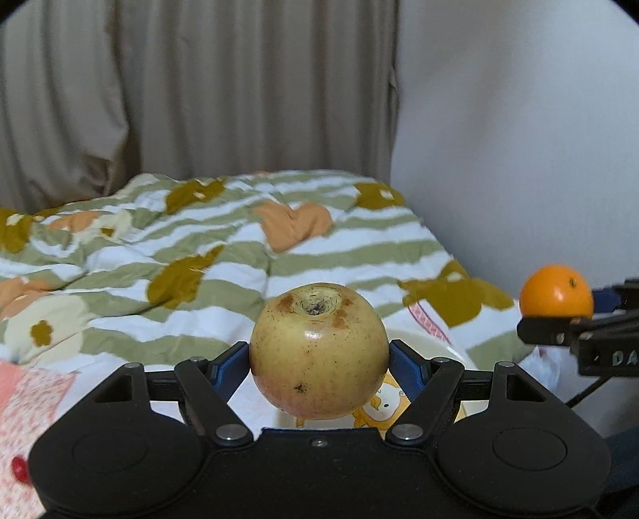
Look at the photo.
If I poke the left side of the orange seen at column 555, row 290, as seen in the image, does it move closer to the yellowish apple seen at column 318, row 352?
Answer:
No.
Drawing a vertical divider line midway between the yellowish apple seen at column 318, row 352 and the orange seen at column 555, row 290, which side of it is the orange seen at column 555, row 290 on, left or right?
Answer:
Right.
